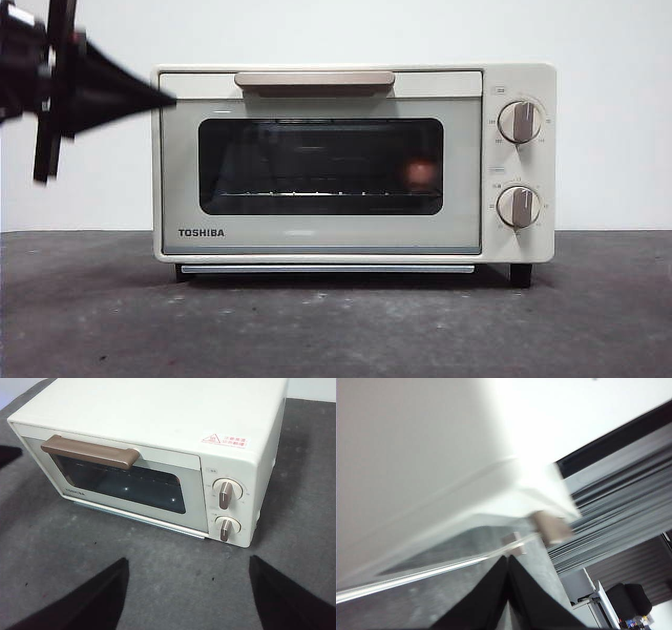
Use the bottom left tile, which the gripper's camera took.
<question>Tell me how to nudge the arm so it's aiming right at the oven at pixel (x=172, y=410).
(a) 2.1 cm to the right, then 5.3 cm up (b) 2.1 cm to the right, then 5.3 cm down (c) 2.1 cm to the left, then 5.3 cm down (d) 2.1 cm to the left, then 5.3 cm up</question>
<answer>(d) 2.1 cm to the left, then 5.3 cm up</answer>
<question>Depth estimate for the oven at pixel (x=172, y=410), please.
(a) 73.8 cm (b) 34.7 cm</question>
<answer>(b) 34.7 cm</answer>
